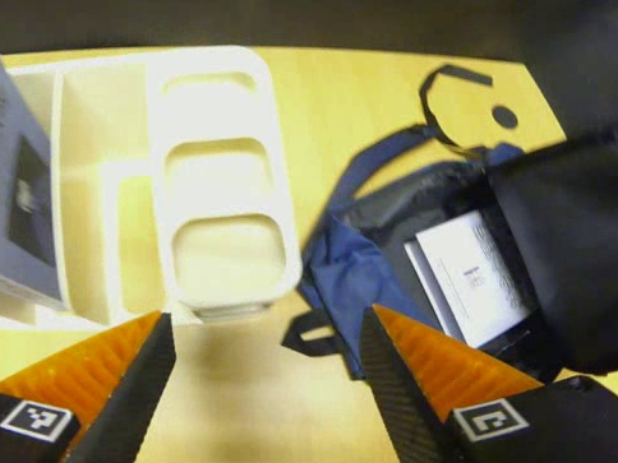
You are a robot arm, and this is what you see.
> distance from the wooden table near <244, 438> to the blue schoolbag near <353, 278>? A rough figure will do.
9 inches
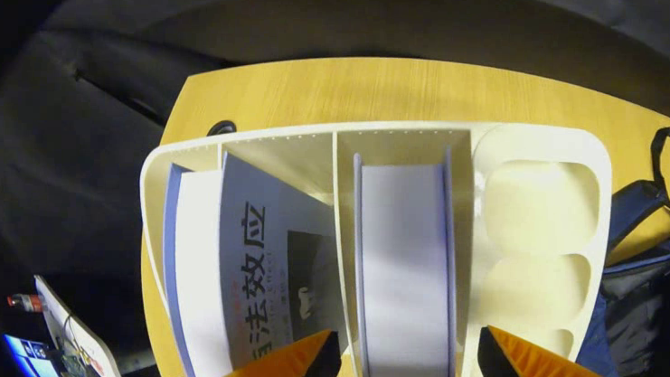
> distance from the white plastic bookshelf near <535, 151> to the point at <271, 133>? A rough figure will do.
6 inches
